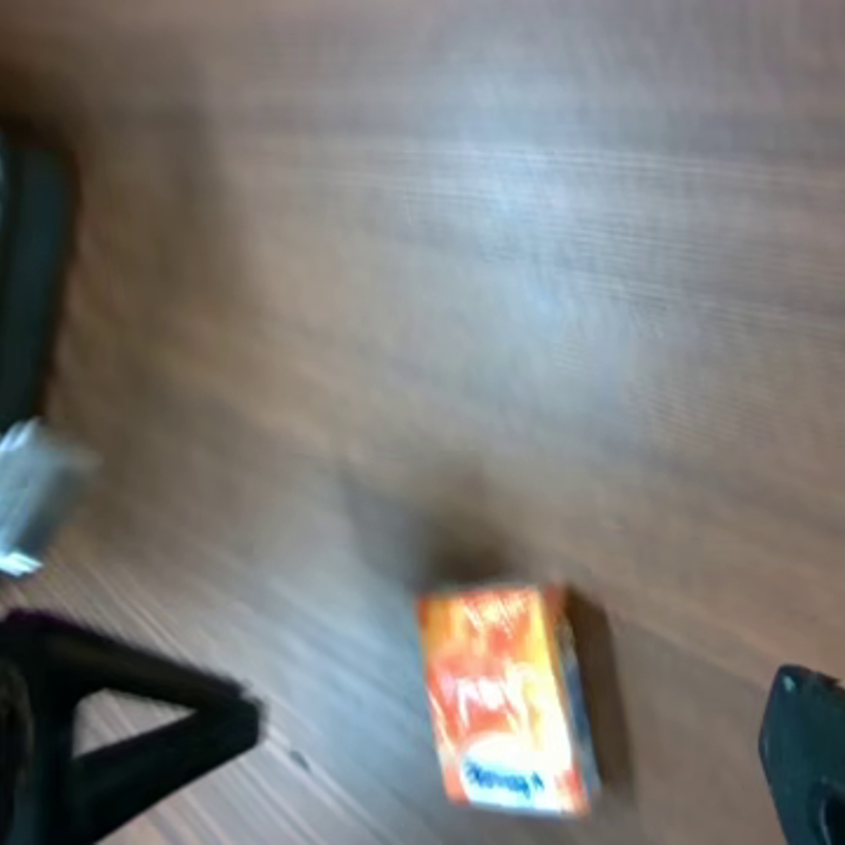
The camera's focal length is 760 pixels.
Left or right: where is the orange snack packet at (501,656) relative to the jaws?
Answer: right
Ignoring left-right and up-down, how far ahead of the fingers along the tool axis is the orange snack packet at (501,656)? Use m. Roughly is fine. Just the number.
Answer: 0.13
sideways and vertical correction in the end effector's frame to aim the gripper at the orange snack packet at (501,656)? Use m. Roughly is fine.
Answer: 0.03 right, 0.11 down
